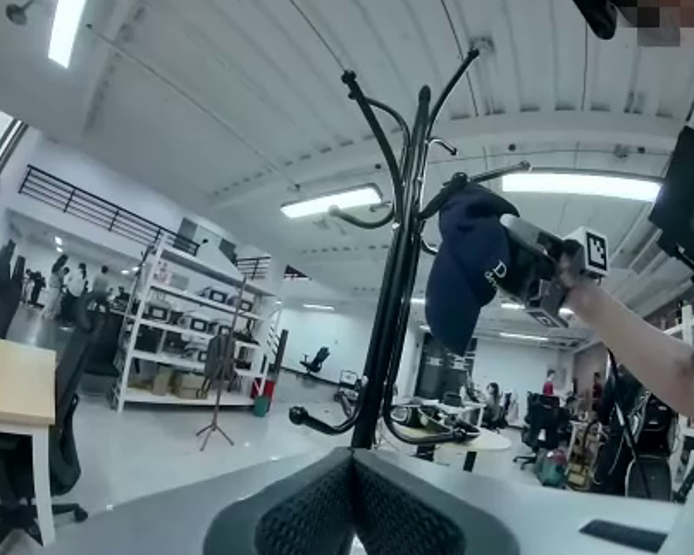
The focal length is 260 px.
the depth at pixel (x=140, y=223)?
about 19.5 feet
Would you say pixel (x=305, y=269) or pixel (x=221, y=297) is farther from the camera?
pixel (x=305, y=269)
depth of pixel (x=233, y=423)
about 8.6 feet
What's the depth to pixel (x=538, y=462)?
about 8.1 feet
distance from camera to pixel (x=560, y=299)?
about 1.0 feet
Find the depth of pixel (x=321, y=200).
about 7.8 feet
